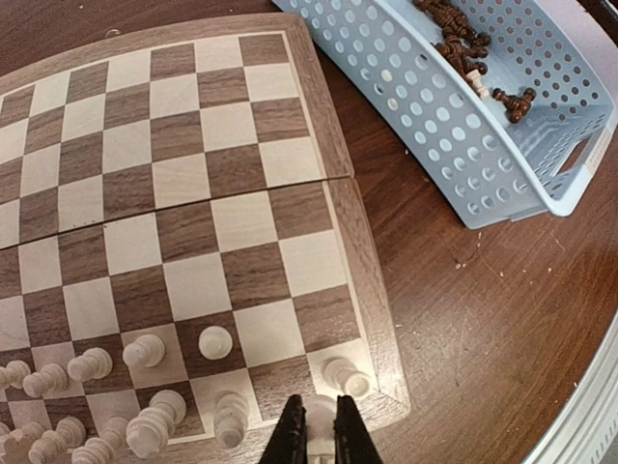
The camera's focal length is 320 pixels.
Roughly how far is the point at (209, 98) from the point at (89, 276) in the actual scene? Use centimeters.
Around 12 centimeters
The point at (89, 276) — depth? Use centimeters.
Around 14 centimeters
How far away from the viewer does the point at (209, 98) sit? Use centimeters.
Around 18 centimeters
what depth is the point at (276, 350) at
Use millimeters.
Around 156 millimeters
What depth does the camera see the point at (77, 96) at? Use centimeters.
Around 16 centimeters
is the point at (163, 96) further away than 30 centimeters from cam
No
